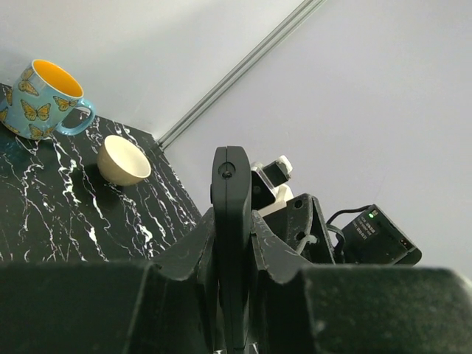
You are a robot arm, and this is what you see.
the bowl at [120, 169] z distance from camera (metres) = 0.555
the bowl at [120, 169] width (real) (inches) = 3.9
